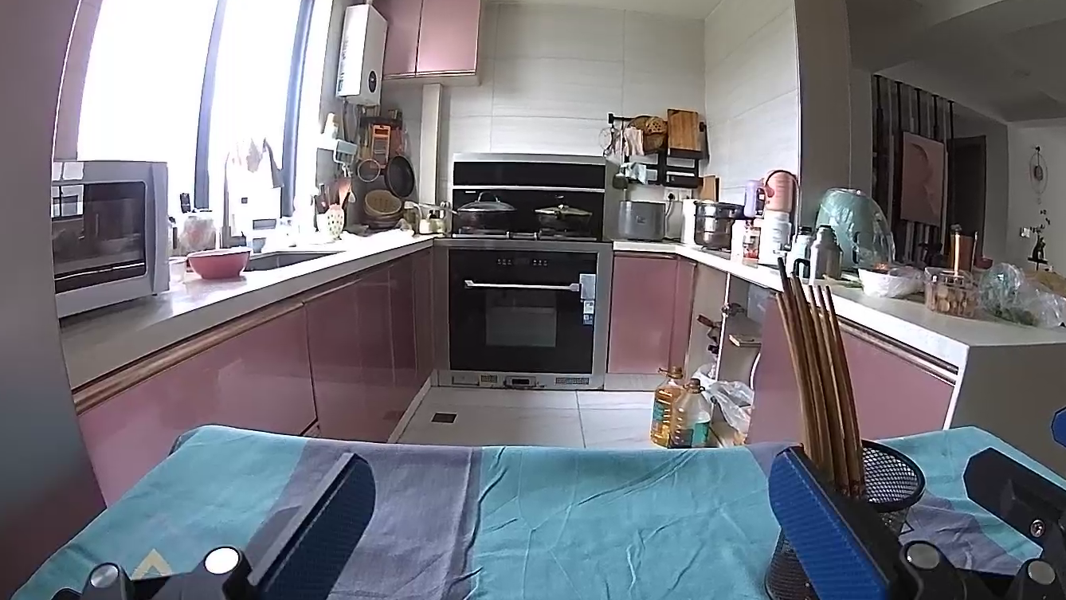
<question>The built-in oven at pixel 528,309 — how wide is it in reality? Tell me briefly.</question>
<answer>The span of the built-in oven at pixel 528,309 from edge to edge is 0.84 m.</answer>
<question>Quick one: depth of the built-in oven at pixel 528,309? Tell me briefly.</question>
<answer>The estimated depth of the built-in oven at pixel 528,309 from the camera is 2.50 m.</answer>
